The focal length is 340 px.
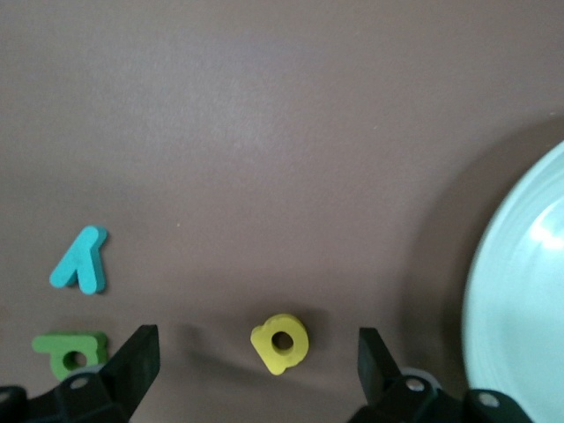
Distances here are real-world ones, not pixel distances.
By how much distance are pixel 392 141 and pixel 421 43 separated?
0.051 metres

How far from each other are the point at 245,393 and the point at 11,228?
145 millimetres

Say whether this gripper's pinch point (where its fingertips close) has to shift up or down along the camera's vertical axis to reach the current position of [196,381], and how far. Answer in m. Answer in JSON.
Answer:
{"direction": "down", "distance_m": 0.025}

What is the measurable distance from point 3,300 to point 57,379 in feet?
0.158

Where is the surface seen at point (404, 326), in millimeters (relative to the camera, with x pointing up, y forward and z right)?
(-56, 167, 59)

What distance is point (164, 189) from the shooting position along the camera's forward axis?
17.0cm

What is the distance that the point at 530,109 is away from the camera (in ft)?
0.546

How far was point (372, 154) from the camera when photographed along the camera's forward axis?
0.552 feet

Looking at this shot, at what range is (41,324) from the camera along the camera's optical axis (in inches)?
6.73

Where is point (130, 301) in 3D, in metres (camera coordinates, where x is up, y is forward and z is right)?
(-0.045, 0.170, -0.077)

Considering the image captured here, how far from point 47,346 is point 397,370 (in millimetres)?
162

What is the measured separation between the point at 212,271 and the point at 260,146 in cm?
6.6

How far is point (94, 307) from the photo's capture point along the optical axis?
171mm

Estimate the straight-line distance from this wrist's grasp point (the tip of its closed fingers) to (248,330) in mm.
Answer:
9

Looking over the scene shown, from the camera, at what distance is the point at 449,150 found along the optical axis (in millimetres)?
167

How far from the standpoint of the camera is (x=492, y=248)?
14.3 cm

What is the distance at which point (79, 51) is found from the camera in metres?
0.171

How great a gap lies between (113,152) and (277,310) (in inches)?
4.50

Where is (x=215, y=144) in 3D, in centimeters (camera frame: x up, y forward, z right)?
(3.4, 17.0, -3.4)

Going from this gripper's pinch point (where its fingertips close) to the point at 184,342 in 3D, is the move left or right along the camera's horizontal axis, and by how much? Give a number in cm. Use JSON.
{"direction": "left", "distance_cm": 3.9}

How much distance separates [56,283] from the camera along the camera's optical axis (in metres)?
0.164

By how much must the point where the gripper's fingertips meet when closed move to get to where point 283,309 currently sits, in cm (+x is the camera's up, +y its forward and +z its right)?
(1.2, 0.5, 1.0)
